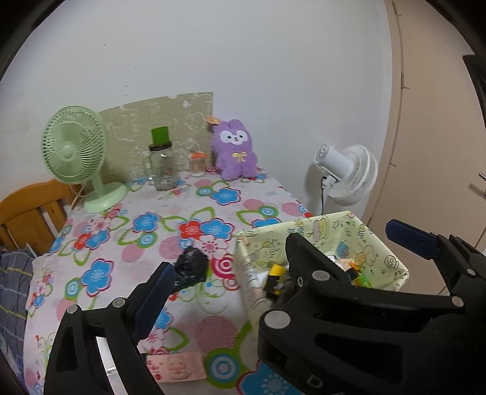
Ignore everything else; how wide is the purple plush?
The breadth of the purple plush is about 11.7 cm.

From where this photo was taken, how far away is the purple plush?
From where the picture was taken, the purple plush is about 56.0 cm away.

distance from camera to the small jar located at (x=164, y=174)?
The scene depth at the small jar located at (x=164, y=174) is 50.0 cm.

